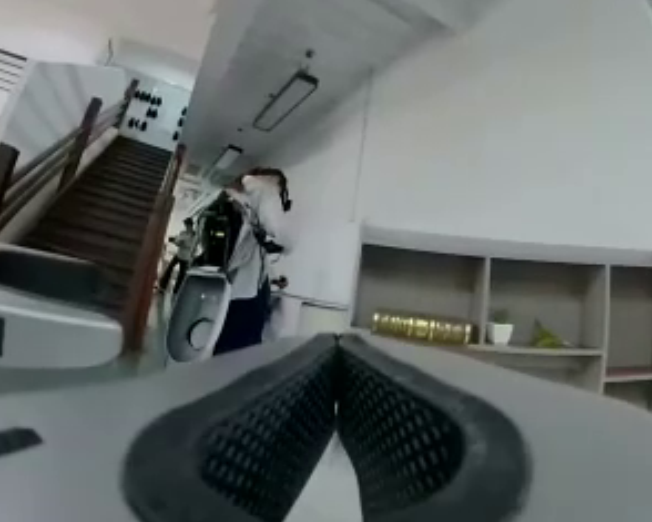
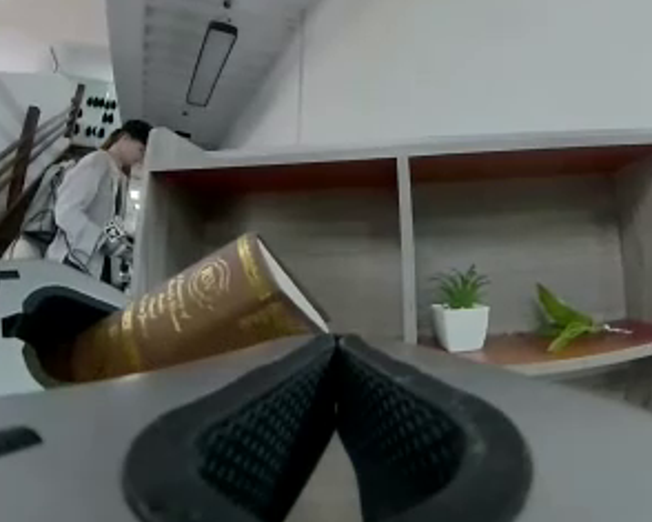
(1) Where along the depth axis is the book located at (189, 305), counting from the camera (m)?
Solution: The depth is 0.17 m.
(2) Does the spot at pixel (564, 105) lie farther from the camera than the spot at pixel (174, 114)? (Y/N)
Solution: N
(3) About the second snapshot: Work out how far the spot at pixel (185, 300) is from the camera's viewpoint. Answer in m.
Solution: 0.17 m or so.
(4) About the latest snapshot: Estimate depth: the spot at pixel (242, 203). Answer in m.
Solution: Its depth is about 0.49 m.
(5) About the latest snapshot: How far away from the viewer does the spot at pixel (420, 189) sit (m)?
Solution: About 0.42 m.
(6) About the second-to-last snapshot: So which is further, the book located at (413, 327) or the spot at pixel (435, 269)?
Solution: Looks like the spot at pixel (435, 269).
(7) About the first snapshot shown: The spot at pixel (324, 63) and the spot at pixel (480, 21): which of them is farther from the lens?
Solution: The spot at pixel (324, 63) is deeper.
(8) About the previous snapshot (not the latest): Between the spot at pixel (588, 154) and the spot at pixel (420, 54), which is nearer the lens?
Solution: Should be the spot at pixel (588, 154).
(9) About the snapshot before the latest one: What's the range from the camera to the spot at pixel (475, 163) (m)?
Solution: 1.44 m.
